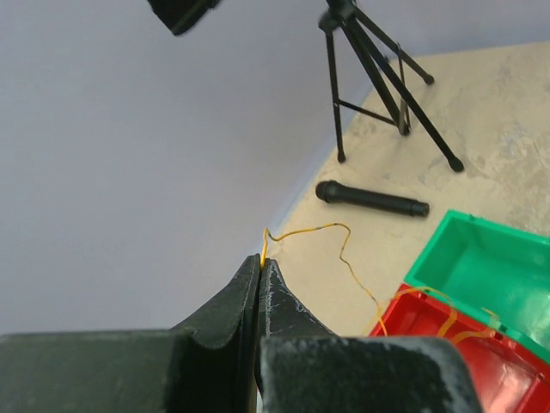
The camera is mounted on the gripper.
**Question:** Give me the range from the camera to the surface at (517, 357).
**Answer:** 34 centimetres

**Question:** Which one is farther, camera-wise: the surface at (194, 322) or the surface at (474, 211)?
**Answer:** The surface at (474, 211)

**Question:** Which is nearest the camera out of the surface at (448, 134) and the surface at (454, 340)?
**Answer:** The surface at (454, 340)

**Question:** How far does the camera sit from the surface at (370, 188)?
**Answer:** 67 centimetres

